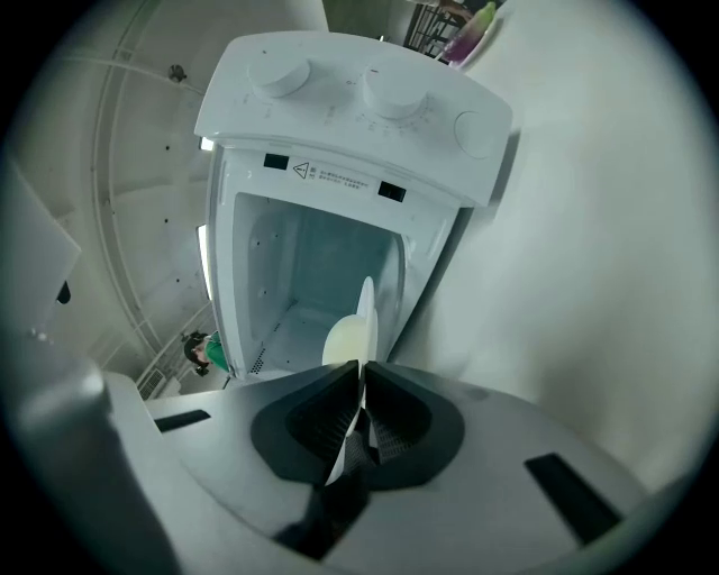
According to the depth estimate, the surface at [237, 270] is 164 millimetres from the camera.
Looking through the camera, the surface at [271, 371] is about 255 millimetres away.
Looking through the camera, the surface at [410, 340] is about 207 millimetres away.
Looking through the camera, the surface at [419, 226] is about 144 millimetres away.
